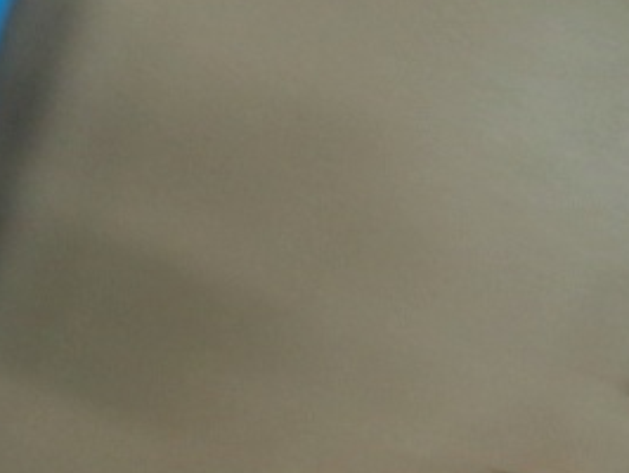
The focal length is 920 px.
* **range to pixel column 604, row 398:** 37.8 cm
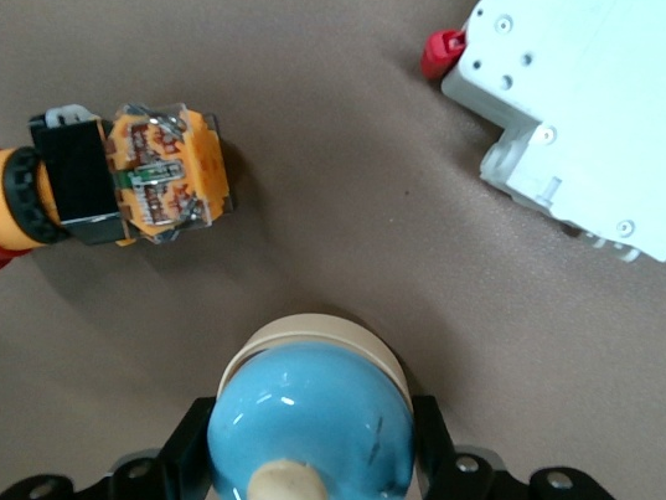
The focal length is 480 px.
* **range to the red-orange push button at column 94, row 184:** 12.7 cm
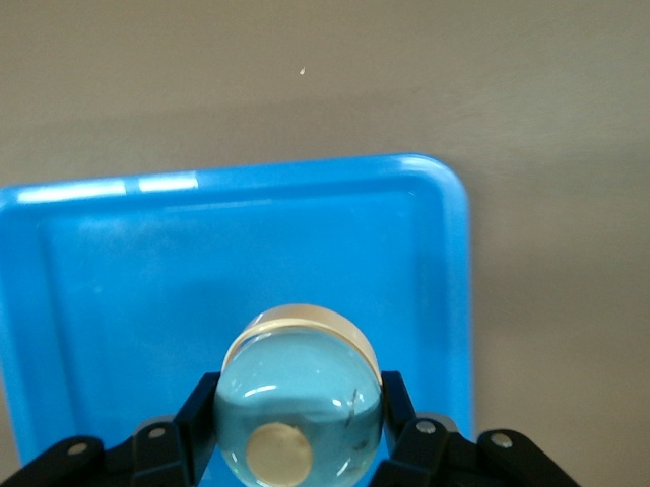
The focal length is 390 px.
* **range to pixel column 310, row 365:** 12.3 cm
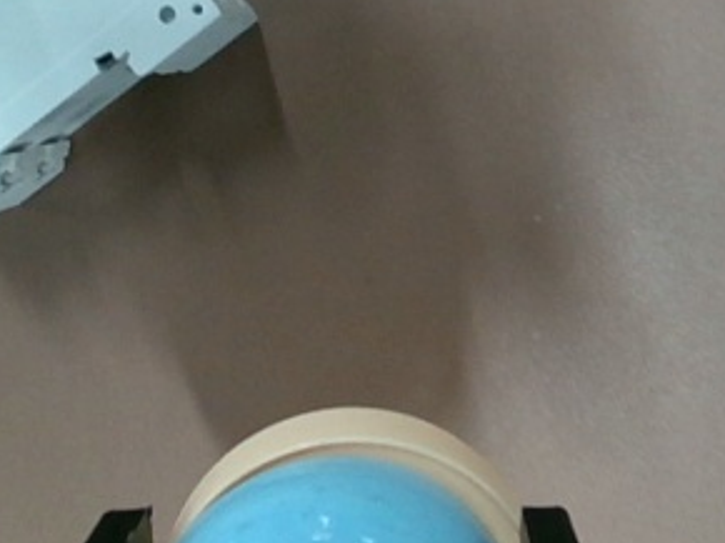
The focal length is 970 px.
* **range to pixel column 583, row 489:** 22.8 cm
